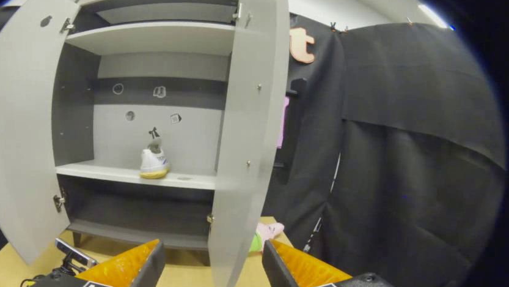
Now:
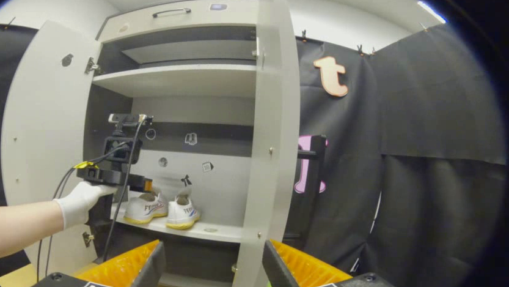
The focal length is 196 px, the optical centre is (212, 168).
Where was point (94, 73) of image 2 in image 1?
[68, 32]
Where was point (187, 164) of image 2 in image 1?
[154, 116]
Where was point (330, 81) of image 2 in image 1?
[298, 48]
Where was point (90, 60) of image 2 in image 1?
[66, 21]
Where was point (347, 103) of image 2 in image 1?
[312, 70]
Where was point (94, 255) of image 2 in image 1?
[66, 221]
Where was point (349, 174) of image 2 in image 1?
[310, 134]
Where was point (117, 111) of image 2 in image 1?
[85, 68]
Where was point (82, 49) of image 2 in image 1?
[61, 11]
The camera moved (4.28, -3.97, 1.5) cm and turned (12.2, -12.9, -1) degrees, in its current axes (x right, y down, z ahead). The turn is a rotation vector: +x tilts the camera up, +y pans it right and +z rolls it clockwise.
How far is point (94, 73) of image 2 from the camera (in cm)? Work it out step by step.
Same point in image 1: (68, 32)
Lens distortion: too large to triangulate
Depth ≈ 44.0 cm
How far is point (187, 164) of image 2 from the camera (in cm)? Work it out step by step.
Same point in image 1: (154, 116)
Lens distortion: too large to triangulate
Depth ≈ 71.5 cm
